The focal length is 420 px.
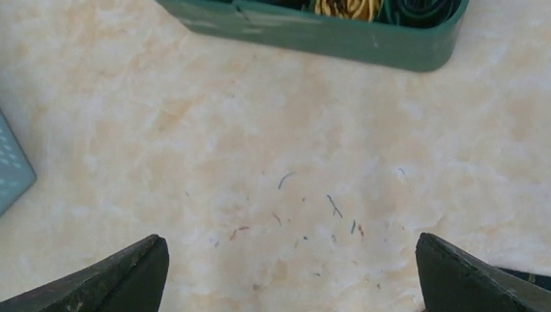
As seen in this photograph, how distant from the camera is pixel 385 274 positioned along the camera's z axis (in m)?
0.339

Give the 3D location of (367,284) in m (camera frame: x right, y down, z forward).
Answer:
(0.078, 0.109, 0.342)

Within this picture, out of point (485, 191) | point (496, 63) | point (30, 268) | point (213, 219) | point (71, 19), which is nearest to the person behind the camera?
point (485, 191)

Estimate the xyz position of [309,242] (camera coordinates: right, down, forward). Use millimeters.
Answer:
(31, 78, 370)

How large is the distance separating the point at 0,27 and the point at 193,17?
1.140 feet

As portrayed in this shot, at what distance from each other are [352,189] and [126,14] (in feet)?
1.160

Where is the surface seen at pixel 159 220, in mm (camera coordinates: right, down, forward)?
(-117, 67, 431)

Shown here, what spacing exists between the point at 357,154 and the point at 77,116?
13.24 inches

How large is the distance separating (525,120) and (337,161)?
16.0 cm

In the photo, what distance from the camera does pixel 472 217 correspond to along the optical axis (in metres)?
0.327

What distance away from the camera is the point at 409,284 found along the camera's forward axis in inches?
13.01

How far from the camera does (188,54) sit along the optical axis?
1.558 feet

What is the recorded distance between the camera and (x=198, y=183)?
42.7 cm

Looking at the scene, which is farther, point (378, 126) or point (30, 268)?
point (30, 268)

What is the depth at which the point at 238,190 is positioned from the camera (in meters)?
0.409

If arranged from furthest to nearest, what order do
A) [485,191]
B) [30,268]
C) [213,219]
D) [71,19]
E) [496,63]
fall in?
[71,19]
[30,268]
[213,219]
[496,63]
[485,191]

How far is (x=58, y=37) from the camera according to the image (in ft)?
1.829

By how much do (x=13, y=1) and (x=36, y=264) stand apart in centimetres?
37.1

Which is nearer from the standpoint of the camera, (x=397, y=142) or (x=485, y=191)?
(x=485, y=191)

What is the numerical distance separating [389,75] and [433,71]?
0.039 m

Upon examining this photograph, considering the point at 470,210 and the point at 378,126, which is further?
the point at 378,126

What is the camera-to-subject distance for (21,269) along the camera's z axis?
1.570ft

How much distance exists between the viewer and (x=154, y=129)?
46.4 cm
